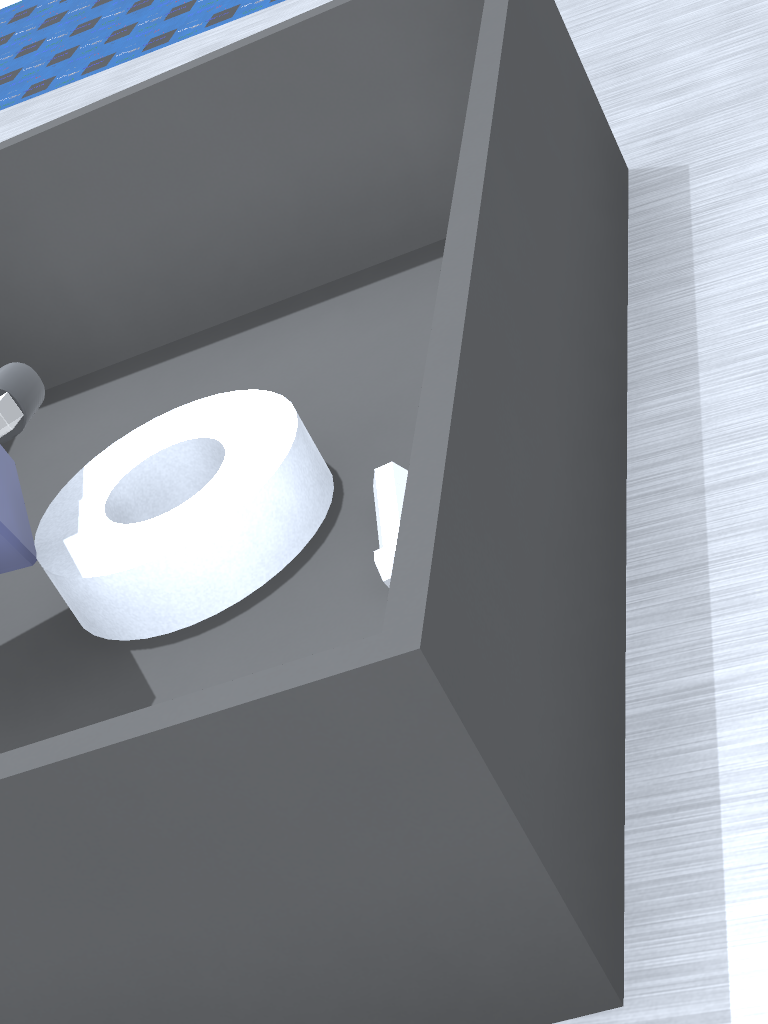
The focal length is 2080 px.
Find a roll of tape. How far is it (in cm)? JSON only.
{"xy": [196, 537], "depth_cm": 45.9}
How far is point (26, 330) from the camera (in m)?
0.61
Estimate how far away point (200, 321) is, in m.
0.60
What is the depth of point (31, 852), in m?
0.32
